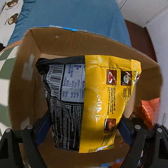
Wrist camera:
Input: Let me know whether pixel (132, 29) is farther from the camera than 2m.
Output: No
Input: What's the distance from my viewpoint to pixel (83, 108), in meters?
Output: The camera is separated from pixel (83, 108) by 0.078m.
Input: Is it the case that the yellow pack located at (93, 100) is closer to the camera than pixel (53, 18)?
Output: Yes
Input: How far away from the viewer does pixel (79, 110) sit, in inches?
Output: Pixel (79, 110) sits 3.1in from the camera.
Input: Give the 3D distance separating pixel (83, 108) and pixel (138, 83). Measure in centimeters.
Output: The straight-line distance between pixel (83, 108) and pixel (138, 83) is 27.0cm.
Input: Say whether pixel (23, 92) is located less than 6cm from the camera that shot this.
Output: No
